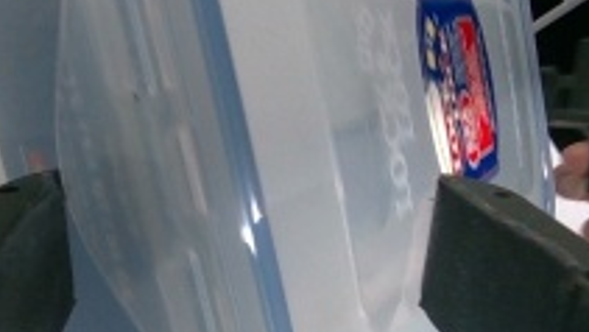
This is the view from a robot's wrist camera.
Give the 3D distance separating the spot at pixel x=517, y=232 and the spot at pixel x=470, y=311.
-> 1.6 cm.
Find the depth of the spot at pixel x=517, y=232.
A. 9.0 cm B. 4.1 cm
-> A
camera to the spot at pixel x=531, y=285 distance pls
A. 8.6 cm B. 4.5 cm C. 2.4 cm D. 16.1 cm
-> A
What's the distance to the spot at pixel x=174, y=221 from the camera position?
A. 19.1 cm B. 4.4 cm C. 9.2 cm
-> C
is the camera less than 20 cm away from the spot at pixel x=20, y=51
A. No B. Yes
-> B
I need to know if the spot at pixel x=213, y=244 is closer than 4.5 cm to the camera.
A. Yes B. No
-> B
